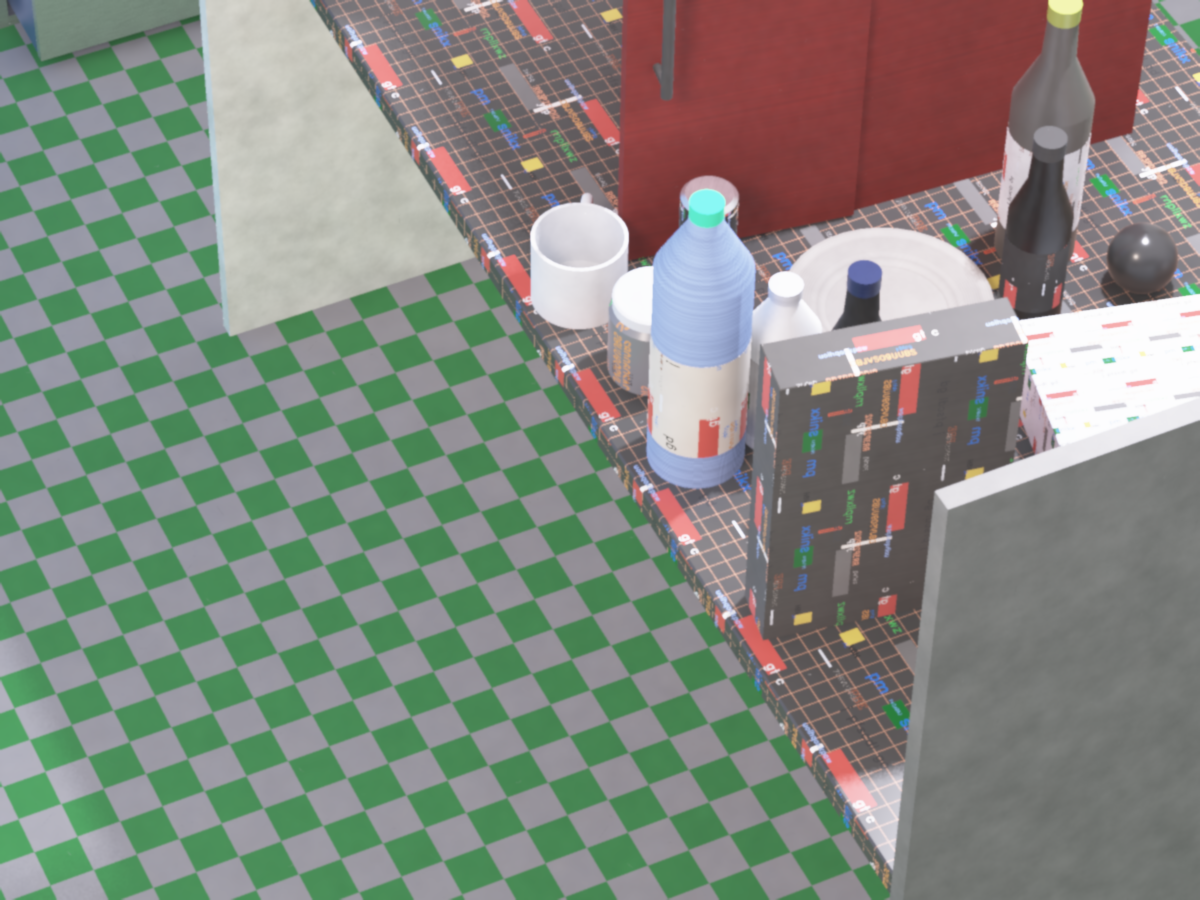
Query: Which is further off, the box at 871,457 or the spot at pixel 504,579?
Result: The spot at pixel 504,579
Query: Distance of the ball at 1142,258 from the lens, in m?
Result: 3.78 meters
Query: How much distance separates the camera from the bottle at 1038,233, in m?
Result: 3.68 meters
